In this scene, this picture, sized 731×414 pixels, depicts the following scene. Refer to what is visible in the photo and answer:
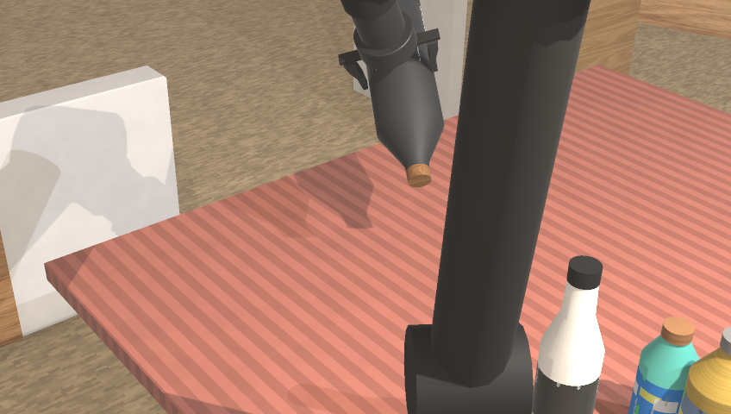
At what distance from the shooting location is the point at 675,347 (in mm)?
911

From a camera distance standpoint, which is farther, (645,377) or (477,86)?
(645,377)

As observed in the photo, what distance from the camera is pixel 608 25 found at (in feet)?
7.570

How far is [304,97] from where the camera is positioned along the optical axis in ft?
11.146

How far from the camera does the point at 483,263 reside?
65.5 centimetres

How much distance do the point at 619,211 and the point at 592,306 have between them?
56.0 cm

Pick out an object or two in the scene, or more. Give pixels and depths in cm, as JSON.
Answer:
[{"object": "bottle", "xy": [409, 106], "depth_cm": 117.0}]

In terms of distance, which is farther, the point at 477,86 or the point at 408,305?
the point at 408,305

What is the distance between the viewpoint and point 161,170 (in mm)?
2247

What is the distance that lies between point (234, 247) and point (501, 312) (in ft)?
2.120

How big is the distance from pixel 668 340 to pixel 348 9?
504mm

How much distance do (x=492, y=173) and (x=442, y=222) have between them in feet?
2.440

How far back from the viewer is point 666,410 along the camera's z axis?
0.931 metres

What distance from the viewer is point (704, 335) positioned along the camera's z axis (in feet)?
3.701

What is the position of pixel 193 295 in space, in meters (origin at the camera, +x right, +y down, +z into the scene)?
(-0.217, 0.111, 1.179)

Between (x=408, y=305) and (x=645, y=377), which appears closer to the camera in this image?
(x=645, y=377)

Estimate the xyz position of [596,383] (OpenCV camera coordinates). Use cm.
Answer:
(21.9, 16.7, 88.6)

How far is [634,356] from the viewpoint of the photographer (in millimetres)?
1091
